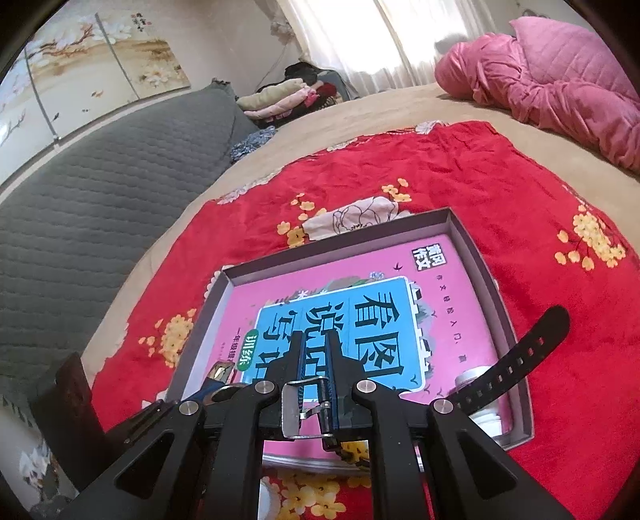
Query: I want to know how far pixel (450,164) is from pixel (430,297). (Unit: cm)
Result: ~27.6 centimeters
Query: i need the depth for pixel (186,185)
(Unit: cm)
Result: 94.8 centimeters from the camera.
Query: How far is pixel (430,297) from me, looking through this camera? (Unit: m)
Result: Pixel (430,297) sits about 0.201 meters away.
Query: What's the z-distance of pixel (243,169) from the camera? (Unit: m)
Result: I'd estimate 0.907 meters.
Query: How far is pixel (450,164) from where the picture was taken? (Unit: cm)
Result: Around 33.9 centimeters.
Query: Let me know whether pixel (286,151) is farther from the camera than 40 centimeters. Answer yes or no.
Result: Yes.
